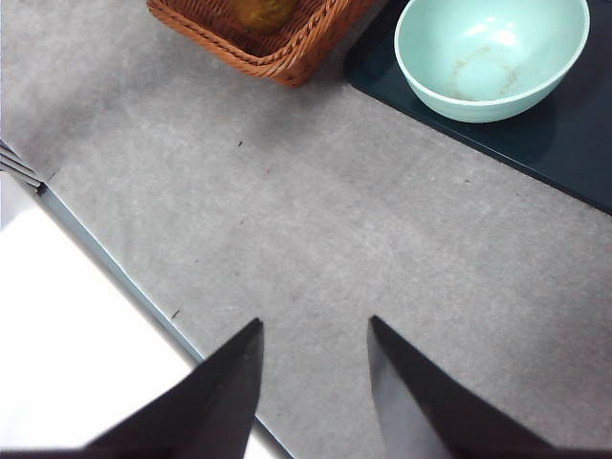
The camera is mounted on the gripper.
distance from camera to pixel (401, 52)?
Looks like 30.2 cm.
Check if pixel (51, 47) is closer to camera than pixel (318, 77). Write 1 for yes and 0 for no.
0
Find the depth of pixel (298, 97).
Depth: 38.8 cm.
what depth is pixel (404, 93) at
35.4 cm, roughly.
